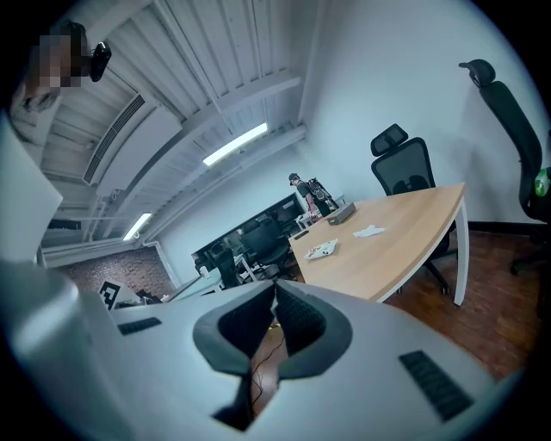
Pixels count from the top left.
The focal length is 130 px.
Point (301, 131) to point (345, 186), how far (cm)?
Around 158.9cm.

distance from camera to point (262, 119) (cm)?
240.4cm from the camera.

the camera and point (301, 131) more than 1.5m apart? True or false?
true

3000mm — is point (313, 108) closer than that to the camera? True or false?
true

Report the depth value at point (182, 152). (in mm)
Depth: 2007mm.

